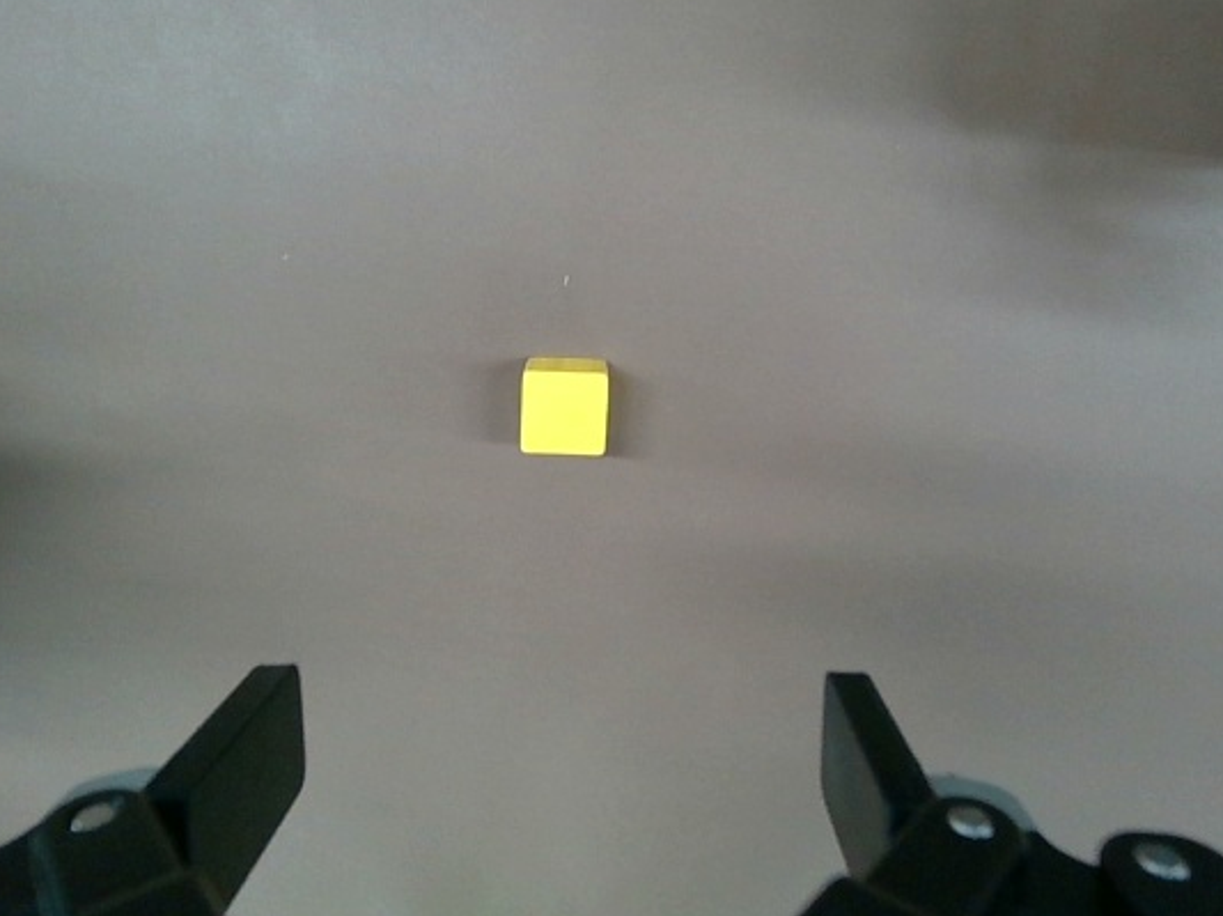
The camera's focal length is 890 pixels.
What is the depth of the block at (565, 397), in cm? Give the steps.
Actual span ≈ 5.7 cm
Opposite edges: (565, 359), (565, 455)
Span in the image = 455 − 359 = 96 px
Depth = focal length × actual span / span in the image = 890 × 5.7 / 96 = 52.8 cm
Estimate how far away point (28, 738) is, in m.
0.607
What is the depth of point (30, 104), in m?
0.530
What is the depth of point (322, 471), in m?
0.572
